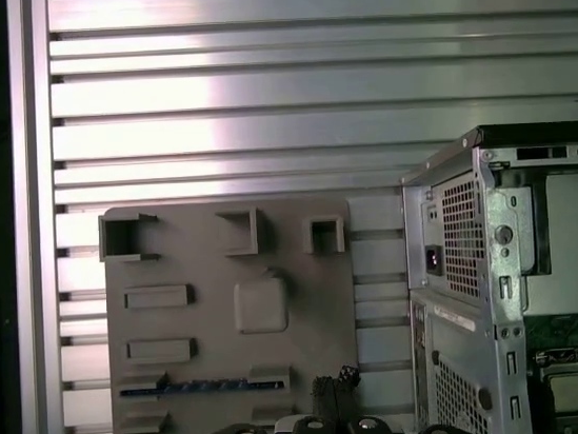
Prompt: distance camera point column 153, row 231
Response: 377 millimetres

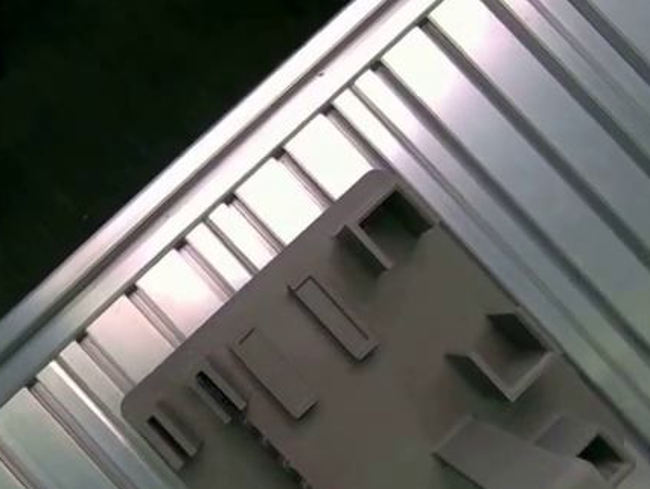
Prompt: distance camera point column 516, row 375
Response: 326 millimetres

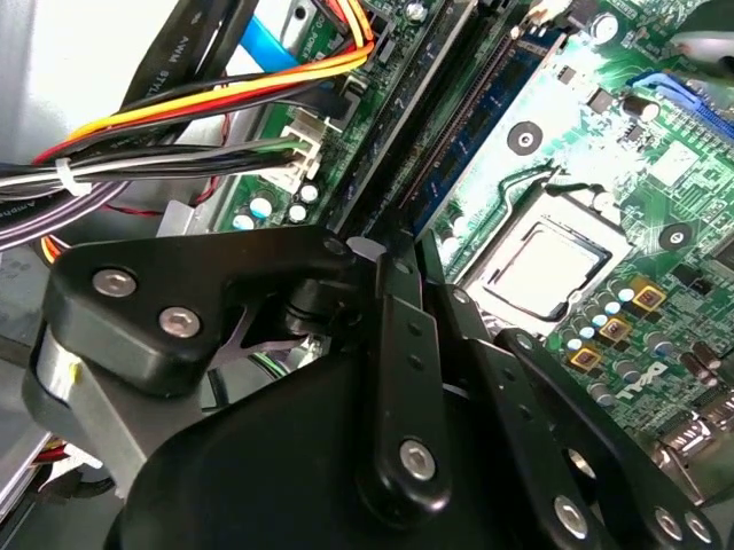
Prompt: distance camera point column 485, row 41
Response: 138 millimetres

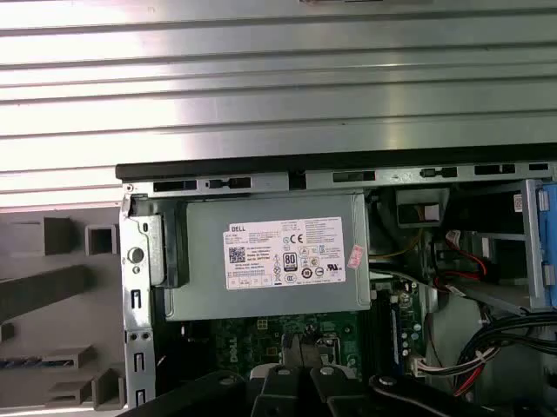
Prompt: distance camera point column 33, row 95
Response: 381 millimetres

